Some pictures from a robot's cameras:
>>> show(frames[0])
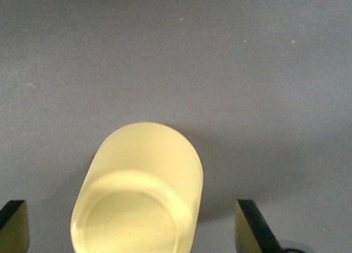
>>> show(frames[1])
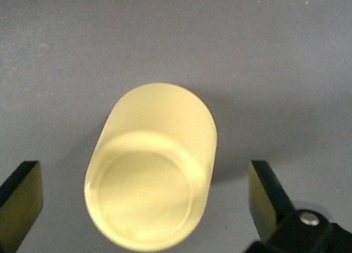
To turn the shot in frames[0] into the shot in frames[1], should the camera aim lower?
yes
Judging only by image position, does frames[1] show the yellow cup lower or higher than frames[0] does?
higher
